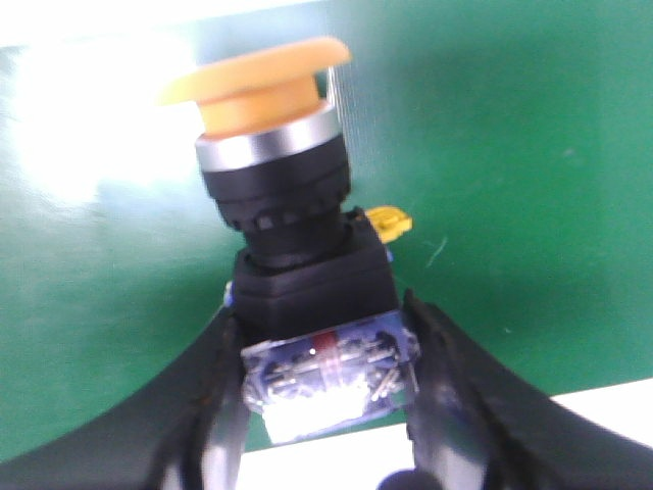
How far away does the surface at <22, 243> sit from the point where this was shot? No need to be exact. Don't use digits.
Seventeen centimetres
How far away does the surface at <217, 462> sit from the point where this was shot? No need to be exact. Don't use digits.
Nine centimetres
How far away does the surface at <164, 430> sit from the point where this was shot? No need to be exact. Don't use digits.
Seven centimetres
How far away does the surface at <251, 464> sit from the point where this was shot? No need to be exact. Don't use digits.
Twenty centimetres
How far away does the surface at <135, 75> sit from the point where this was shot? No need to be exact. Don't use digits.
Sixteen centimetres
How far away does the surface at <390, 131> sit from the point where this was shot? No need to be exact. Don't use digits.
Seventeen centimetres
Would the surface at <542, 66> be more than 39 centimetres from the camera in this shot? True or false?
False
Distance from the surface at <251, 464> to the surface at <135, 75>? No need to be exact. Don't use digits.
Fifteen centimetres
